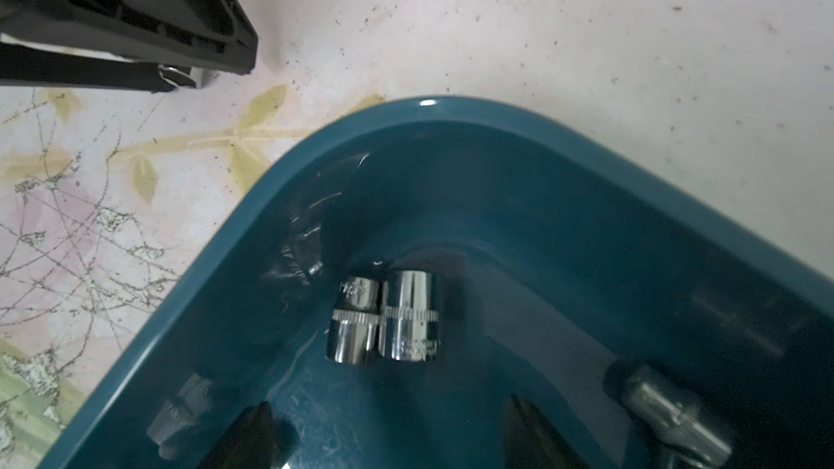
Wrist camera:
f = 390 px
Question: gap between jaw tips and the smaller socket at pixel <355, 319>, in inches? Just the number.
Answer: 1.4

